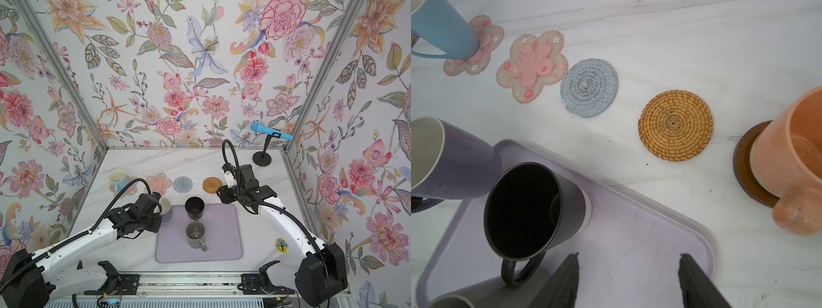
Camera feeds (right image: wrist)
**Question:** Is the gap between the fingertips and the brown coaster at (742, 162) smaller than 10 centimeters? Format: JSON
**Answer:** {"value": false}

